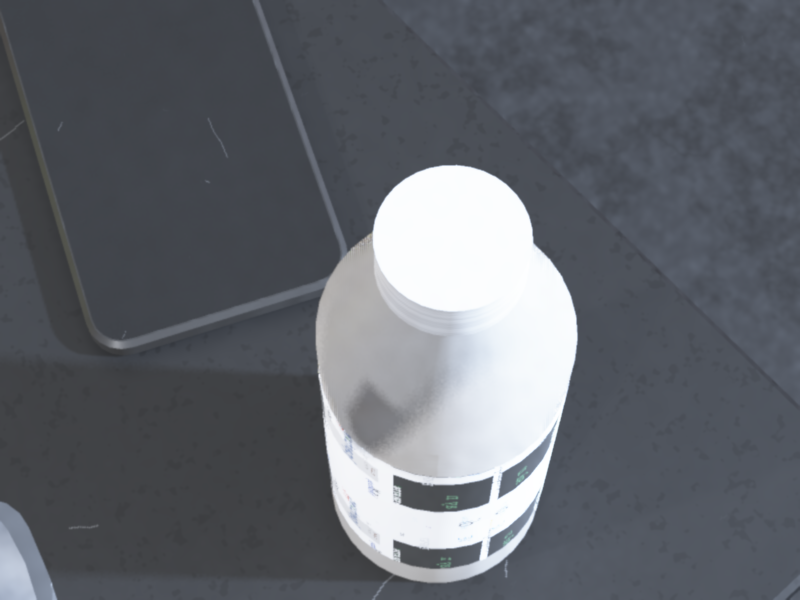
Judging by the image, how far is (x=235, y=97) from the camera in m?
0.532

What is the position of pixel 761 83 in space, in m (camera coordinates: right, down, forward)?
(0.244, -0.146, 1.257)

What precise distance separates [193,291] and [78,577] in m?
0.083

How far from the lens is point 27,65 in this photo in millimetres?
536

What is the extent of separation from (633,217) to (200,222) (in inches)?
28.84

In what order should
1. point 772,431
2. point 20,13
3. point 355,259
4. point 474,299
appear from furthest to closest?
point 20,13 > point 772,431 > point 355,259 > point 474,299

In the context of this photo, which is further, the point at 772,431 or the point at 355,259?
the point at 772,431

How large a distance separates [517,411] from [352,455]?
4.9 centimetres

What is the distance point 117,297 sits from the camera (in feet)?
1.668

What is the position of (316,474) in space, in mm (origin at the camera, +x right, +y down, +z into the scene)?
(-22, 47, 498)

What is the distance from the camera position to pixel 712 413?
0.505 meters

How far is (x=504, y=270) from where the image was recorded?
13.71 inches

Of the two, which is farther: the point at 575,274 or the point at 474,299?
the point at 575,274

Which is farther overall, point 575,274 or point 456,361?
point 575,274

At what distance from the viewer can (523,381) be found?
378mm

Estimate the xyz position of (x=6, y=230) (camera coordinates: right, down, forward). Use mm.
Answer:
(-111, -20, 525)

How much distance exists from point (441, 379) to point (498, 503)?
6.9cm

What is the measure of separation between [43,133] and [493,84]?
75.3 centimetres

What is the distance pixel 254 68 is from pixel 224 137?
0.024 m

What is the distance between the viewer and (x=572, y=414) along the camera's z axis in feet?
1.656

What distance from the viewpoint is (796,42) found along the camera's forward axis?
126.9 cm

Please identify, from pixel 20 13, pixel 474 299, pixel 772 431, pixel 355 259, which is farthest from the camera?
pixel 20 13

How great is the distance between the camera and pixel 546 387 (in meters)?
0.385
